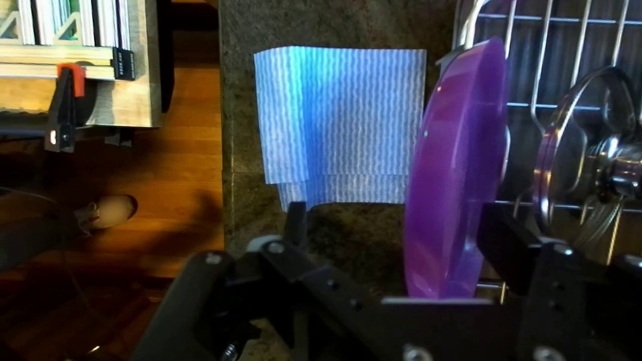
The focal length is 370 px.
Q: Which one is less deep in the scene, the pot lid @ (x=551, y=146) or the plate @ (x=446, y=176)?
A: The plate, by the look of it.
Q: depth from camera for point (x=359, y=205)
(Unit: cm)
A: Estimated at 40.9 centimeters.
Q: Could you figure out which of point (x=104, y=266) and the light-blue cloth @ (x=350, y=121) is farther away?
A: Point (x=104, y=266) is the more distant one.
